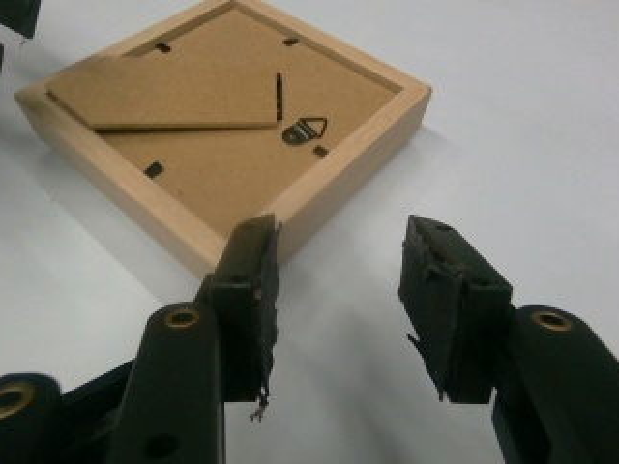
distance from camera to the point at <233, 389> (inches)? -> Close to 3.0 in.
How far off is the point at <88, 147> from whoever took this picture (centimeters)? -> It's roughly 14.8 cm from the lens.
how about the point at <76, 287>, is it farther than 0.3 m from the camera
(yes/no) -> No.
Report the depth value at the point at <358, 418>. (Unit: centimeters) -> 13.0 cm from the camera.
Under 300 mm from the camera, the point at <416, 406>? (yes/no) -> Yes.
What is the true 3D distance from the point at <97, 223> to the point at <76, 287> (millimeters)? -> About 28 mm apart.
